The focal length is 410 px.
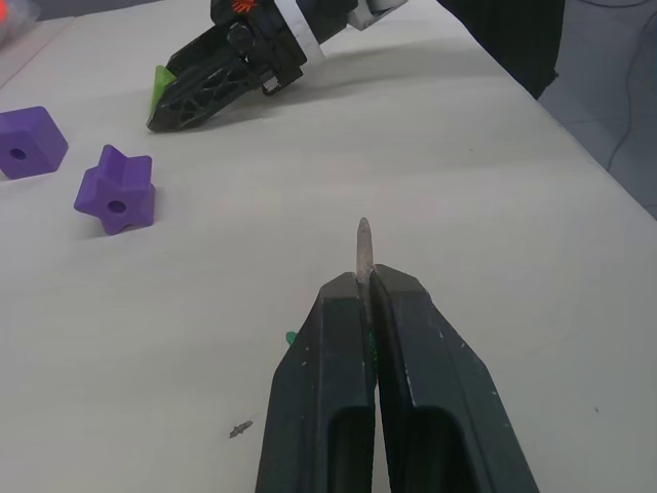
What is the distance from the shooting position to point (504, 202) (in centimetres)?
17.7

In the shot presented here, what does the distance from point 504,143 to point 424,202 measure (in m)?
0.064

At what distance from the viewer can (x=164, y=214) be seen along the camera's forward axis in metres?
0.198

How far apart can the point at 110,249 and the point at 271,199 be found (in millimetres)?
77

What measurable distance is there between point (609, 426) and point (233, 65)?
0.236m

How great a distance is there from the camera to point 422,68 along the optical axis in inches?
11.03

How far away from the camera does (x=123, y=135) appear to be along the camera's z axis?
0.852 ft

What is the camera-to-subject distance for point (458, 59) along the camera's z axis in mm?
286

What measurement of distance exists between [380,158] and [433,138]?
1.32 inches

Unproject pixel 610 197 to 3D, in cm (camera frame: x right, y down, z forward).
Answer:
(12.1, -2.0, 17.2)

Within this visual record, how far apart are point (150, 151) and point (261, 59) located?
85 millimetres

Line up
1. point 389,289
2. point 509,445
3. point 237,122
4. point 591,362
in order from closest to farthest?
point 509,445, point 389,289, point 591,362, point 237,122

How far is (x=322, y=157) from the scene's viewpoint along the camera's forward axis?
21.7 cm

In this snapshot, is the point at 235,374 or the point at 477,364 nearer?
the point at 477,364

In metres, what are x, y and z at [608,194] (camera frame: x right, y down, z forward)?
(0.121, -0.022, 0.173)

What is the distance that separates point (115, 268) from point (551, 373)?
0.566 feet

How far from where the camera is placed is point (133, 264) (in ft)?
0.578

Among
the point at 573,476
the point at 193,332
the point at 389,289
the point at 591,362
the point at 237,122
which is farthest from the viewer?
the point at 237,122

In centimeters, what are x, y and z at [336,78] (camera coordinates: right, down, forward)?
(0.6, -11.6, 28.2)

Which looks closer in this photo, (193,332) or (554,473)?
(554,473)

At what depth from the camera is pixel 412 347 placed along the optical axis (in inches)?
2.65

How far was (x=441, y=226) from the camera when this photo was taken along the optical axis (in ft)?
0.561

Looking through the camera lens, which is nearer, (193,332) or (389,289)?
(389,289)
